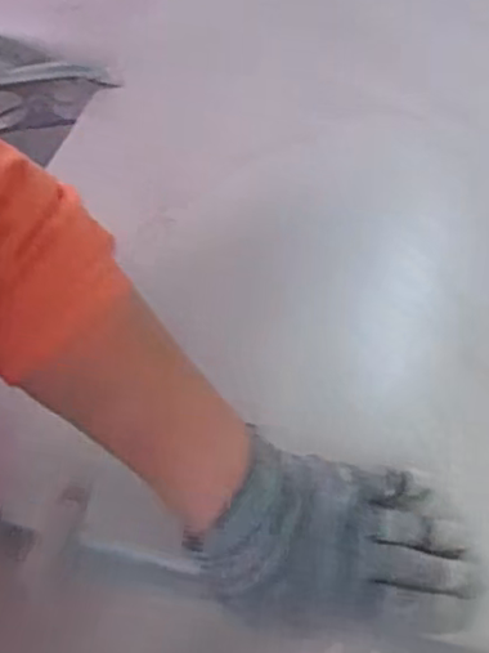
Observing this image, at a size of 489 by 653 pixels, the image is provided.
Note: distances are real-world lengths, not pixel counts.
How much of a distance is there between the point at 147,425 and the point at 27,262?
107 millimetres

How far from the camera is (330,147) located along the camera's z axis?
2.244ft

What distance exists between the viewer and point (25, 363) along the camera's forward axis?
40.0 cm

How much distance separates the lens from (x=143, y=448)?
0.428 metres

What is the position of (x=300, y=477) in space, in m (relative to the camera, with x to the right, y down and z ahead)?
(0.033, 0.084, 0.453)

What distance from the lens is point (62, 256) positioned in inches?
15.59

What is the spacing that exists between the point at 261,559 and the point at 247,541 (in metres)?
0.012

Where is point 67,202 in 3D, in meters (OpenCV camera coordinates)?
(-0.094, -0.067, 0.409)

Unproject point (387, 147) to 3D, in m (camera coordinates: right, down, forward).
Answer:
(0.133, -0.167, 0.686)

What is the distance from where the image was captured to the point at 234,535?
428 millimetres

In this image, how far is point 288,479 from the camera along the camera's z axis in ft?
1.470

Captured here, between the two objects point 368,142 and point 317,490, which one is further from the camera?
point 368,142

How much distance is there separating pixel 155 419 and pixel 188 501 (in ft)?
0.171

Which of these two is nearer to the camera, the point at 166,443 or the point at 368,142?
the point at 166,443

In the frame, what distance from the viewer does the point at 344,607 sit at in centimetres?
44.4

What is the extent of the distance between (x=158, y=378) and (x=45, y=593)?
0.943m

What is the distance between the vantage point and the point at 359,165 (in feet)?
2.215

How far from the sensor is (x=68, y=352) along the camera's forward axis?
39.4 centimetres

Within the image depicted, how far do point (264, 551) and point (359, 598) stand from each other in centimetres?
6.5

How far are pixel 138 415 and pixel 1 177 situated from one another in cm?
14.1
